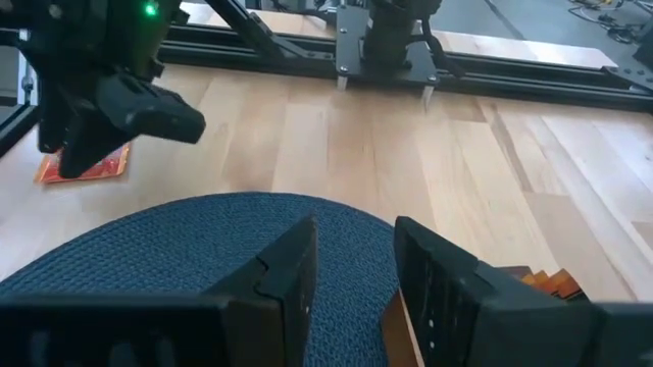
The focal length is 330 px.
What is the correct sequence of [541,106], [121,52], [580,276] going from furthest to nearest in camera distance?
[541,106] → [580,276] → [121,52]

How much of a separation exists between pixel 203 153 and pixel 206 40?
0.624ft

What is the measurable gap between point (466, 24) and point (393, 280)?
3.016 metres

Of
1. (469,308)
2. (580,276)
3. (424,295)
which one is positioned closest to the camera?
(469,308)

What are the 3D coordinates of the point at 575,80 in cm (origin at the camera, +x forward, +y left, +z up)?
(44.5, -33.8, 13.9)

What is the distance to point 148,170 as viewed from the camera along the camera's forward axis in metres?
0.286

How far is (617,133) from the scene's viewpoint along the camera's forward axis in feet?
1.300

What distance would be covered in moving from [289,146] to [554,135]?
0.307 m

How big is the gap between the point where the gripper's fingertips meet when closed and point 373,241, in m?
0.152

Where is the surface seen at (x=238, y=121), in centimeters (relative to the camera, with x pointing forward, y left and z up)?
(34.2, 9.1, 6.3)

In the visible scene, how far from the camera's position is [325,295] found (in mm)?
224

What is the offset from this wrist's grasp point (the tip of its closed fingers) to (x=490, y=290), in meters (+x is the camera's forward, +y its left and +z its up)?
(-0.048, -0.020, -0.002)

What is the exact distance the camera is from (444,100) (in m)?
0.407

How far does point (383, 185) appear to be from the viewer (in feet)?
0.990

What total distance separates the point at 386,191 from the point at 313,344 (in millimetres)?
145

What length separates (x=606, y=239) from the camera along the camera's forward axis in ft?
0.932

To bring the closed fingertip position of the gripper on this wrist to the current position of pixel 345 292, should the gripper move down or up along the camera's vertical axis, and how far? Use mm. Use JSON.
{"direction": "down", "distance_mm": 57}

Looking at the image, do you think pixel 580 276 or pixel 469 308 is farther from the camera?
pixel 580 276

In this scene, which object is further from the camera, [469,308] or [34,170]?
[34,170]

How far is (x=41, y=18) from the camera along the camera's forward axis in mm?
176

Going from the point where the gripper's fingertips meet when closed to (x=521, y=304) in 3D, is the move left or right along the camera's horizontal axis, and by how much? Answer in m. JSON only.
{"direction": "right", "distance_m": 0.023}

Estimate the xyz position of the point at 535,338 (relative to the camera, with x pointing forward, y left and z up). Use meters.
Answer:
(0.045, -0.028, -0.021)

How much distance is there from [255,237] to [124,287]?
9.0 centimetres

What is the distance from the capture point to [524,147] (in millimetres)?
359

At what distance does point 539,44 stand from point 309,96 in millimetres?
427

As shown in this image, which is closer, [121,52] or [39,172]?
[121,52]

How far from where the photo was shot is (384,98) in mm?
398
